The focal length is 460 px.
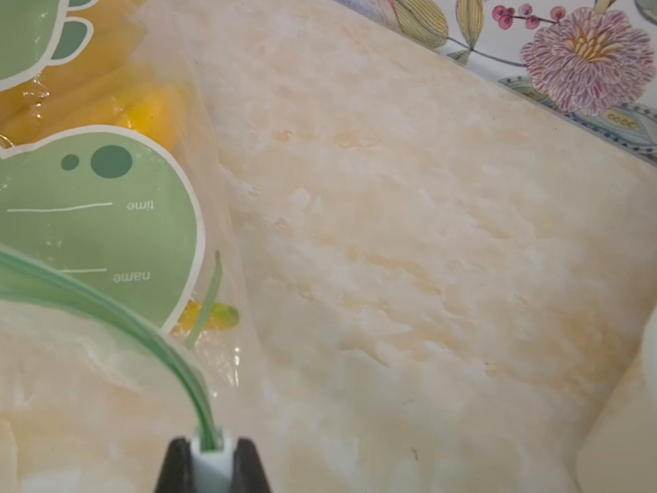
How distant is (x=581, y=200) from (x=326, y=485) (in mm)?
273

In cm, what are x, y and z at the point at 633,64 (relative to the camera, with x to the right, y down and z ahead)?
(23.2, -13.6, 41.7)

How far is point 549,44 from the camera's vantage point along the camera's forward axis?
1.427ft

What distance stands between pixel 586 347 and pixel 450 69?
0.243 metres

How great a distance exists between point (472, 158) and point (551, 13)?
146 millimetres

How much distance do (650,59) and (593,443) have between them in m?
0.302

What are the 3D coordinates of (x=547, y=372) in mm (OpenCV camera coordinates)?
(114, 63, 290)

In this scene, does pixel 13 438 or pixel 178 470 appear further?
pixel 13 438

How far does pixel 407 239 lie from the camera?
31.8 cm

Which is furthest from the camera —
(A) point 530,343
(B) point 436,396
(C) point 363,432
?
(A) point 530,343

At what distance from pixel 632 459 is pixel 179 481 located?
0.670ft

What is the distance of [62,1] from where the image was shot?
191mm

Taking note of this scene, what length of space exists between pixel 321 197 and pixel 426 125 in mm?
121

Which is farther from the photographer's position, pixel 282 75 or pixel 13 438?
pixel 282 75

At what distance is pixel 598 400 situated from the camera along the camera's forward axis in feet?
0.949

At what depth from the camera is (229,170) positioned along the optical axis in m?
0.310

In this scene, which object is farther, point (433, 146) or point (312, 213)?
point (433, 146)

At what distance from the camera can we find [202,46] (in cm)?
37.8

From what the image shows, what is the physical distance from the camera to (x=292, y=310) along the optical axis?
10.43 inches

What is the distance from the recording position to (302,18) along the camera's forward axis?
432 mm

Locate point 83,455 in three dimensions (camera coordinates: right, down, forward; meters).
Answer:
(-0.112, 0.090, 0.195)

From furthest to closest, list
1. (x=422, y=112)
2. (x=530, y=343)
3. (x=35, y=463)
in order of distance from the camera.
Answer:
(x=422, y=112) → (x=530, y=343) → (x=35, y=463)

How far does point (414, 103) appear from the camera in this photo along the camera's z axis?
1.310ft
